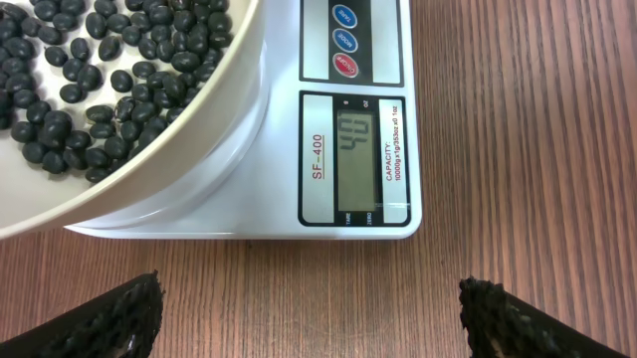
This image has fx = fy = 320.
Question: Looking at the gripper, is the white bowl at pixel (47, 200) off to its left or its right?
Answer: Going by the photo, left.

Question: Starting from the current fingertip position, how should the arm move in the gripper frame to reach the white scale at pixel (309, 175), in m?
Answer: It needs 0.00 metres left, 0.01 metres up and 0.07 metres forward.

Question: Along the gripper's pointing direction, how far is the fingertip plane from the white bowl at pixel (47, 200), in m?
Answer: Estimated 0.04 metres.

